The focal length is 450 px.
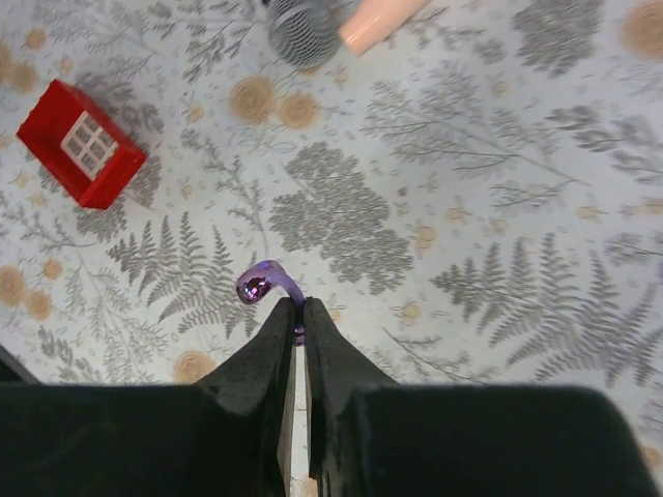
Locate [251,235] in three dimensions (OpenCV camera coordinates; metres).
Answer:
(-0.067, -0.011, 0.370)

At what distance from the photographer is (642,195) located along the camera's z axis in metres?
0.316

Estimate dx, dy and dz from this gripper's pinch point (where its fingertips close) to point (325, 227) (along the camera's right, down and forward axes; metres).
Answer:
(0.006, -0.037, 0.209)

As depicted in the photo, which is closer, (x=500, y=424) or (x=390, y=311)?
(x=500, y=424)

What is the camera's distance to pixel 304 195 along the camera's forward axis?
1.186ft

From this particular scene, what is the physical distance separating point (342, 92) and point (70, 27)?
270mm

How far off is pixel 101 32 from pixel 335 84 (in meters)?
0.228

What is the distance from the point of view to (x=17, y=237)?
41.8cm

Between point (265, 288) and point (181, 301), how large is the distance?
25.8 centimetres

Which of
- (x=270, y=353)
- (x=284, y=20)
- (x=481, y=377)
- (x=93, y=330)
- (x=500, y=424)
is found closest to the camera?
(x=500, y=424)

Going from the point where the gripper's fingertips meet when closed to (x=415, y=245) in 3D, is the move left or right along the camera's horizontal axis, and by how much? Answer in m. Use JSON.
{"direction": "right", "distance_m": 0.074}

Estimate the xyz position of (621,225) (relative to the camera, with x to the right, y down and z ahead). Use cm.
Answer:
(19.8, -1.6, 31.8)

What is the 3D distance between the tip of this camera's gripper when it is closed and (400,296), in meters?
0.209

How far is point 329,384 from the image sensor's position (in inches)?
3.07

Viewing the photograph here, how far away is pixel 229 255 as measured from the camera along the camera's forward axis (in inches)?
14.73

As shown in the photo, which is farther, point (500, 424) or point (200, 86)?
point (200, 86)

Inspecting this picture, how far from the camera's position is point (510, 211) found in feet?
1.089

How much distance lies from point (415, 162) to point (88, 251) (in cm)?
30.3

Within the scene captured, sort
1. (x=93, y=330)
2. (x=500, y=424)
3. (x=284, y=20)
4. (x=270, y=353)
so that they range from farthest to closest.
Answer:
(x=93, y=330)
(x=284, y=20)
(x=270, y=353)
(x=500, y=424)

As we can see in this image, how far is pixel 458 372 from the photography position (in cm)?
34.0

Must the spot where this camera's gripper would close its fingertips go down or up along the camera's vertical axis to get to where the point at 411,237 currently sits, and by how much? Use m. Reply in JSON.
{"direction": "up", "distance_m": 0.028}

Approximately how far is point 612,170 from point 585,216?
36 millimetres

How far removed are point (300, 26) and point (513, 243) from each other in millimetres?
216

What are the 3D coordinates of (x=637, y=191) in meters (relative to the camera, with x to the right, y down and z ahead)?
(0.208, -0.039, 0.316)

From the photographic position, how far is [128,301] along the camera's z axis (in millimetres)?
394

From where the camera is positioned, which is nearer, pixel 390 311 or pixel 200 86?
pixel 390 311

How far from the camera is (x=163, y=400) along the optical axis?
0.032 m
